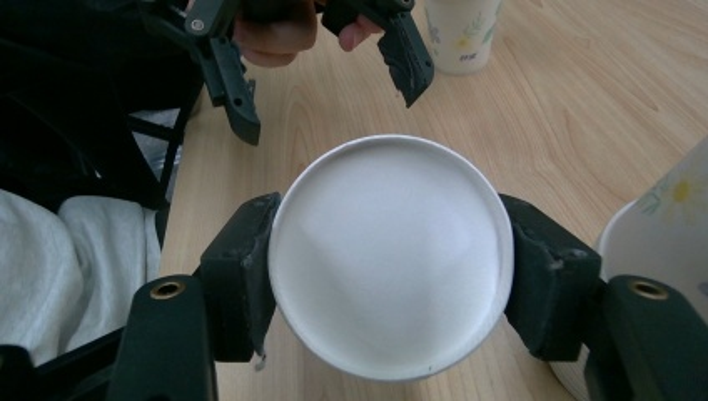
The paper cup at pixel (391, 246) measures 53 millimeters across.
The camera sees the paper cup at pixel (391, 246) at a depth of 82 millimeters.
